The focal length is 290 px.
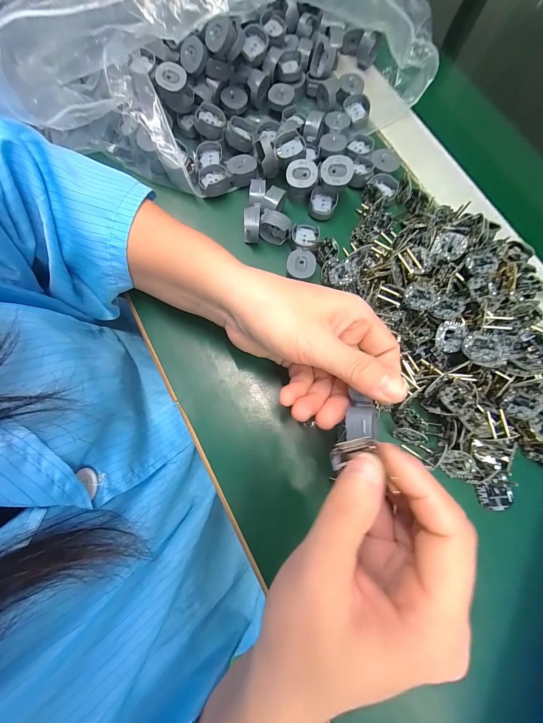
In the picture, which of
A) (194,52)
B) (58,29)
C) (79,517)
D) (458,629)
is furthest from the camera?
(194,52)

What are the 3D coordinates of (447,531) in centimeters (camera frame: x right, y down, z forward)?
(6.5, 6.3, 11.1)

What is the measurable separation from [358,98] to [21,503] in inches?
16.71

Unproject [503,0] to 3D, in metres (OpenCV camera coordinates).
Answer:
(0.416, -0.650, 0.539)

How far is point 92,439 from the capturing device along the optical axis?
0.17 meters

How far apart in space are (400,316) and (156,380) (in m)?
0.23

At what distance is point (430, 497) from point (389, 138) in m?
0.35

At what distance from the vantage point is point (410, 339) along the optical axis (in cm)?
23.1

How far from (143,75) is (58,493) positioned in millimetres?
340

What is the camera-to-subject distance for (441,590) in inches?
4.16

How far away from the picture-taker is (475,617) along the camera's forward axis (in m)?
0.23

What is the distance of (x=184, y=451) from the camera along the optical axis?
254 millimetres

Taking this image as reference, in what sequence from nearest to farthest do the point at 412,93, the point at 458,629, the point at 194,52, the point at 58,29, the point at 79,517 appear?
1. the point at 458,629
2. the point at 79,517
3. the point at 58,29
4. the point at 194,52
5. the point at 412,93

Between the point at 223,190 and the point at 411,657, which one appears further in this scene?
the point at 223,190

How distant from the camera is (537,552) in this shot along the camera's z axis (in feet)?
0.73

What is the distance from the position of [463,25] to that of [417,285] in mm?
725

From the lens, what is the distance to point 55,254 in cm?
20.5

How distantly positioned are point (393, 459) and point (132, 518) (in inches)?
6.55

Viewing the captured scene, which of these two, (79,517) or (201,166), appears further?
(201,166)

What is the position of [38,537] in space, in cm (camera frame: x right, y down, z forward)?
(-11.6, 8.8, 13.8)

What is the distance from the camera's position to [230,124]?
27.3 cm

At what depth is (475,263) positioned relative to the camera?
0.24 meters

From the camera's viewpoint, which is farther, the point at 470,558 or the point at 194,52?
the point at 194,52
